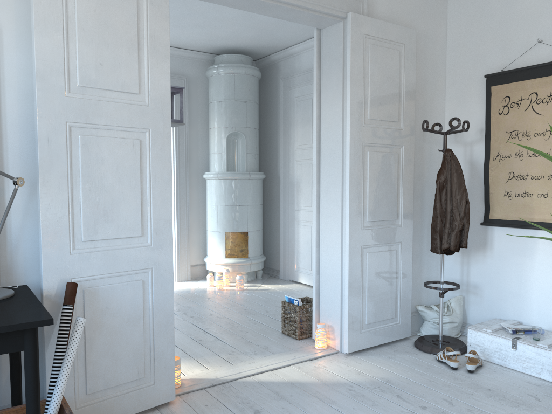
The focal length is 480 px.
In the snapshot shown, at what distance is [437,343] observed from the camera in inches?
139

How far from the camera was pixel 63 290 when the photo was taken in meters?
2.19

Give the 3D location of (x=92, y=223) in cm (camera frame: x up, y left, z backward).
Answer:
(-4, 87, -227)

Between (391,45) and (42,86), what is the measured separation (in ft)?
7.79

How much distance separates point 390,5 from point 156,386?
3017 mm

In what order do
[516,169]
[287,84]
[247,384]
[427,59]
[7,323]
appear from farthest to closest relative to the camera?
[287,84] → [427,59] → [516,169] → [247,384] → [7,323]

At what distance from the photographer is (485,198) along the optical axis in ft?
11.9

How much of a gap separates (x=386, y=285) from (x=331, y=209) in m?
0.70

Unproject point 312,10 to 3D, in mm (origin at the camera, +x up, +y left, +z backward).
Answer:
(1333, -236, -3105)

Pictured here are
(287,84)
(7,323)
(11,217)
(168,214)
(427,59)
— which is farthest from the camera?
(287,84)

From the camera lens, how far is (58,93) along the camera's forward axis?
213 centimetres

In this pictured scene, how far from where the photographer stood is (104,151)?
2288 millimetres

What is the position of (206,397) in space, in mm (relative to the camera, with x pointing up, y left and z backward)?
(-1029, 392, -2705)

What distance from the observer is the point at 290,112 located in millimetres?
5751

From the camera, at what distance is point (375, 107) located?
132 inches

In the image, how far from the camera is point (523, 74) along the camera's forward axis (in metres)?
3.35

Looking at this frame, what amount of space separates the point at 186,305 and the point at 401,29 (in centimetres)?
314

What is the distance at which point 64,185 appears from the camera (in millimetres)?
2171

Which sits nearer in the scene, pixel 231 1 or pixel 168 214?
pixel 168 214

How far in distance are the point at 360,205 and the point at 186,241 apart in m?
3.11

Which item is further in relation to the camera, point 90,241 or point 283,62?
point 283,62

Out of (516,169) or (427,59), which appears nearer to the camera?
(516,169)

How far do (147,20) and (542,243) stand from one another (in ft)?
9.56
